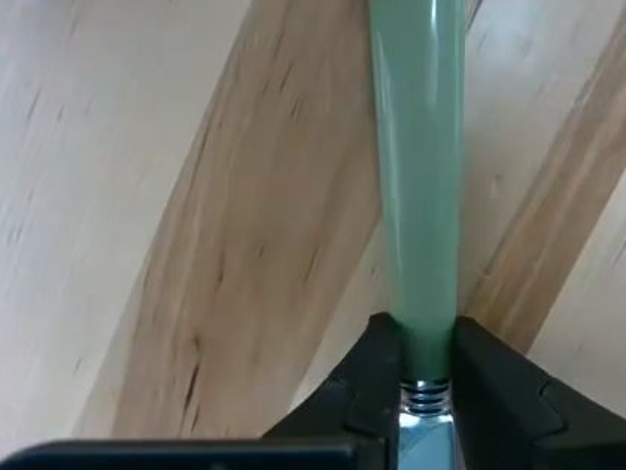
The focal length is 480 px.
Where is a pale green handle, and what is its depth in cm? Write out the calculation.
Position in the image: (416, 8)
Opposite edges: (382, 182), (461, 182)
Apparent span = 461 − 382 = 79 px
Real span ≈ 1.4 cm
Depth = focal length × real span / apparent span = 480 × 1.4 / 79 = 8.5 cm
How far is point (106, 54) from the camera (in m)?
0.087
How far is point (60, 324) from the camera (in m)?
0.094
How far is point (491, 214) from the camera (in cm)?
9.3
